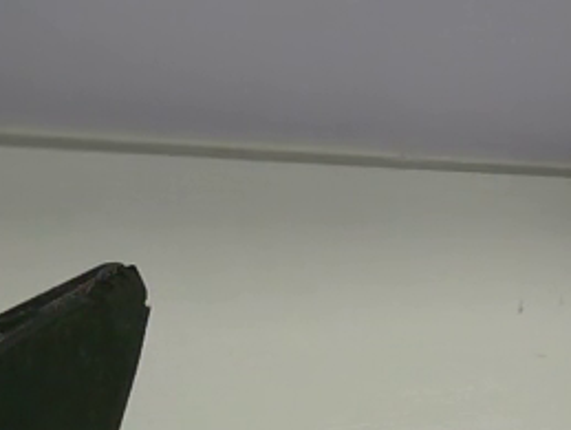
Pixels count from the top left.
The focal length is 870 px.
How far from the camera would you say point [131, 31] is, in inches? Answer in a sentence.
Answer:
The depth of point [131, 31] is 30in.
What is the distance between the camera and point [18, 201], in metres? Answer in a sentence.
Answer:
The distance from the camera to point [18, 201] is 0.70m.
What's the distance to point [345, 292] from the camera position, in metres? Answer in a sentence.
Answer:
In this image, the depth of point [345, 292] is roughly 0.69m.
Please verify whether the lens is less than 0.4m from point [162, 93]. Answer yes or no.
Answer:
No
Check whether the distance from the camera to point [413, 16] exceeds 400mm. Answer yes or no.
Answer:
Yes
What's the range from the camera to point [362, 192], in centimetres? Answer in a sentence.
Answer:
The range from the camera to point [362, 192] is 80cm.
